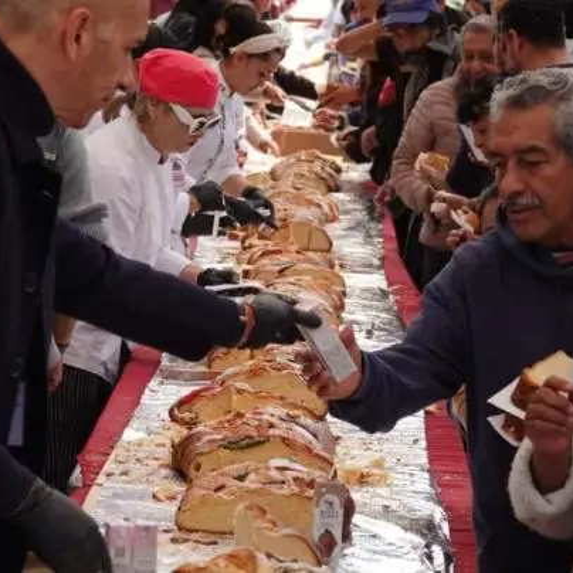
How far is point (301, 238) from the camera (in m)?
7.45
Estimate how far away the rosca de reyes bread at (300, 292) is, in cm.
617.6
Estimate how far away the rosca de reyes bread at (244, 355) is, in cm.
531.1
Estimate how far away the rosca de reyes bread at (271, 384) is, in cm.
478.5
